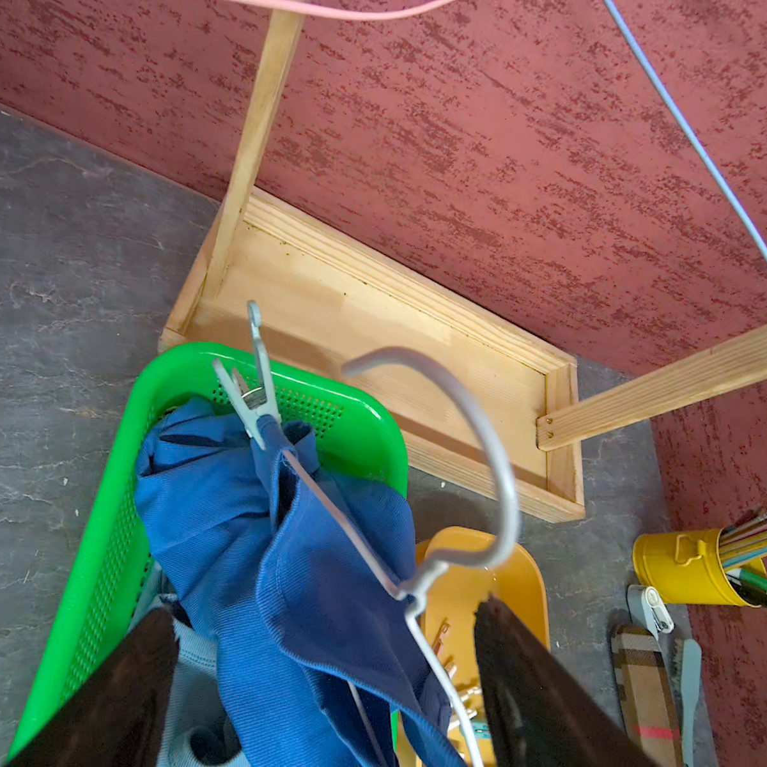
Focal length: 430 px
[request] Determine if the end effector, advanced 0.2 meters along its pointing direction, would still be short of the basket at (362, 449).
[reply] yes
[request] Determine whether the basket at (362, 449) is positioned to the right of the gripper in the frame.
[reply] yes
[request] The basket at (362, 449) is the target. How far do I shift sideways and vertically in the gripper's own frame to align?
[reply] right: 0.040 meters, down: 0.187 meters
